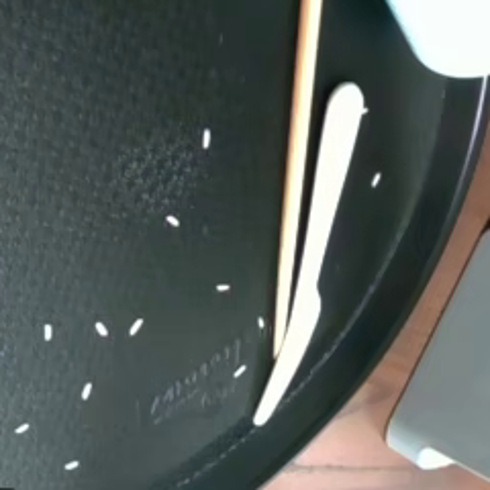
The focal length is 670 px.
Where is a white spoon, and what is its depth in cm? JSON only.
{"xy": [344, 113], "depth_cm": 28.4}
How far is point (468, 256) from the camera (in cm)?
43.3
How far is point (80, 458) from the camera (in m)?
0.28
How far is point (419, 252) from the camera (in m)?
0.36
